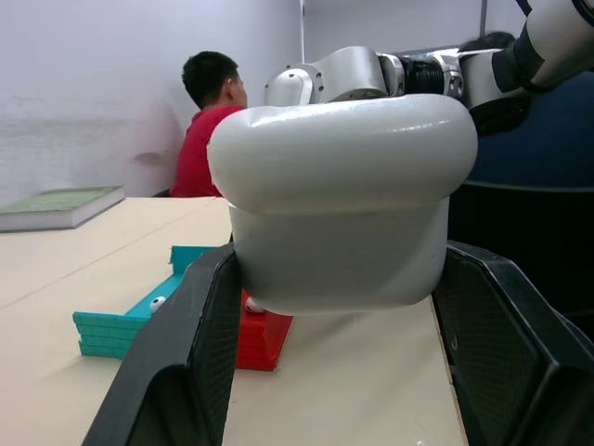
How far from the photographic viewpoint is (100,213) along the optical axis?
0.694 metres

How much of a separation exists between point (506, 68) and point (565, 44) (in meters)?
0.044

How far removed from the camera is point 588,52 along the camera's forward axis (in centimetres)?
26.4

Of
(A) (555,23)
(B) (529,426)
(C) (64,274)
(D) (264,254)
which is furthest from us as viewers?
(C) (64,274)

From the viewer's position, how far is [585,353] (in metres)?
0.057

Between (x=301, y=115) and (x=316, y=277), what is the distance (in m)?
0.037

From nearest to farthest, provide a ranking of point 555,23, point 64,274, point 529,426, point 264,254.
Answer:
1. point 529,426
2. point 264,254
3. point 555,23
4. point 64,274

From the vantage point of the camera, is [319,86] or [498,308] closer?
[498,308]

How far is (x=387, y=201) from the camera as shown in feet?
0.244

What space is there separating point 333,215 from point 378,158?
17 mm

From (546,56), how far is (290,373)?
30.4 centimetres

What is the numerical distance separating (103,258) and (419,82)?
0.412 m

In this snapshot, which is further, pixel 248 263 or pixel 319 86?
pixel 319 86

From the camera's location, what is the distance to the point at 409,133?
0.069 m

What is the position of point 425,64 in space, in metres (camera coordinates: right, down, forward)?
(0.107, -0.132, 0.300)

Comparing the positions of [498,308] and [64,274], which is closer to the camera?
[498,308]

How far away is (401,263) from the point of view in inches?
3.27

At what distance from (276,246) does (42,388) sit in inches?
9.62

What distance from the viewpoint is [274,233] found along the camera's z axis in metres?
0.083

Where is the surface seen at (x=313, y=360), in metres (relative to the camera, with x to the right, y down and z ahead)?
(0.012, 0.094, 0.254)

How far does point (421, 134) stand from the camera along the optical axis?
0.225ft

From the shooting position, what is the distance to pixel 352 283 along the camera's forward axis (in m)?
0.086

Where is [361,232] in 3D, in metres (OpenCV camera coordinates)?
(0.014, 0.002, 0.081)
